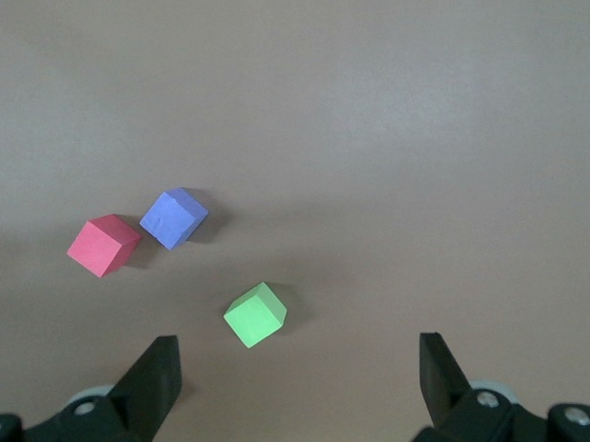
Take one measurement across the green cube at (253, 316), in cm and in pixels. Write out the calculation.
Physical size ≈ 7.6 cm
Edges: (235, 331), (278, 298)
Size in the image = √((278 - 235)² + (331 - 298)²) = 54 px
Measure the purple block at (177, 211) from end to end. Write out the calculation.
Physical size ≈ 7.7 cm
Edges: (156, 238), (191, 196)
Size in the image = √((191 - 156)² + (238 - 196)²) = 55 px
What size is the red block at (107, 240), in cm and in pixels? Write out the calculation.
Physical size ≈ 8.2 cm
Edges: (87, 268), (122, 220)
Size in the image = √((122 - 87)² + (268 - 220)²) = 59 px
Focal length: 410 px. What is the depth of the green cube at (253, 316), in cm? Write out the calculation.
Depth = focal length × physical size / size in the image = 410 × 7.6 / 54 = 57.7 cm
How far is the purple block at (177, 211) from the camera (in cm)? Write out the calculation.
Depth = focal length × physical size / size in the image = 410 × 7.7 / 55 = 57.4 cm
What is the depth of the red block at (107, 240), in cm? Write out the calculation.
Depth = focal length × physical size / size in the image = 410 × 8.2 / 59 = 57.0 cm
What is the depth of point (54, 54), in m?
0.600
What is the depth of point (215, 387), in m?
0.647
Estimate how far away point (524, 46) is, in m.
0.578
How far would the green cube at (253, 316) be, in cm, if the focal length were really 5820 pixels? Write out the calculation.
Depth = focal length × physical size / size in the image = 5820 × 7.6 / 54 = 819.1 cm
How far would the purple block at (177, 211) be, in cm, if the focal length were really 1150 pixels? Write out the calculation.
Depth = focal length × physical size / size in the image = 1150 × 7.7 / 55 = 161.0 cm
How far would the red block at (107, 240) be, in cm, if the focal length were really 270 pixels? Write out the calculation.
Depth = focal length × physical size / size in the image = 270 × 8.2 / 59 = 37.5 cm
